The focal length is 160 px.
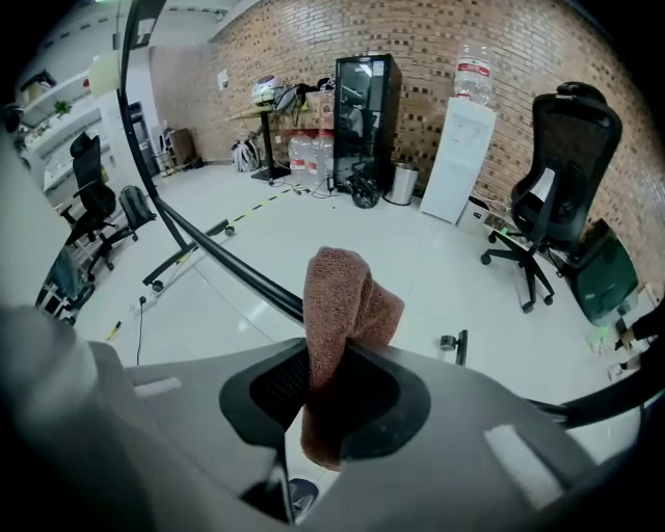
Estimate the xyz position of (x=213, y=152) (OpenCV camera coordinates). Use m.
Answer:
(-2.286, -2.255, 2.387)

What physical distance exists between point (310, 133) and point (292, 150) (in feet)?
0.71

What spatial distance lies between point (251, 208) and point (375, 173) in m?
0.93

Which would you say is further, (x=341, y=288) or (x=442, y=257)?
(x=442, y=257)

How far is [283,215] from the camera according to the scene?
0.98 m

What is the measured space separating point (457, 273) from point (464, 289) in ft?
0.31

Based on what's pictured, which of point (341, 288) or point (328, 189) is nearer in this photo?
point (341, 288)

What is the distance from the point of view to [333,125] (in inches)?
36.53

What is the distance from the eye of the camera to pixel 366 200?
102.9cm

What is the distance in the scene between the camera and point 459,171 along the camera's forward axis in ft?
2.38

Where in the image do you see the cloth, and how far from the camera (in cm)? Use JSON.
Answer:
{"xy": [344, 302], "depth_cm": 10.0}

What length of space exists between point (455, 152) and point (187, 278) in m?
1.63

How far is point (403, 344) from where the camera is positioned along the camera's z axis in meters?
0.45

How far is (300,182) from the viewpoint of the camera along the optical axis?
54.77 inches

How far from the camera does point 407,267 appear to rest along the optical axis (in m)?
0.68

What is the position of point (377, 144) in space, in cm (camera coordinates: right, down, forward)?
(33.6, -78.3, 87.2)

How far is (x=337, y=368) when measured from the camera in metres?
0.09

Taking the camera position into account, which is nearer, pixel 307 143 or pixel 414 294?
pixel 414 294
